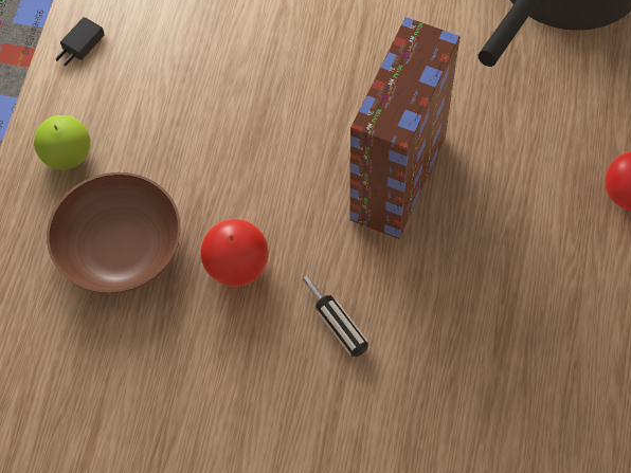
Calculate the distance from the box located at (401, 126) to the plug located at (80, 39).
0.48 m
Estimate how far from the lens pixel (452, 50) is.
1.21 m
What's the camera's distance to the screwdriver located at (339, 322)?
1.28 m
Camera-to-plug located at (80, 39) range?
1.46 m
Please report the distance between the lens and the bowl located at (113, 233).
1.36 m
Find the distance between the box located at (401, 126) and the camera.
1.17 m
is pixel (25, 36) more distant from the lens than pixel (582, 6)
True or false?
true
What is the distance between the camera and pixel (90, 239)?
1.35 m
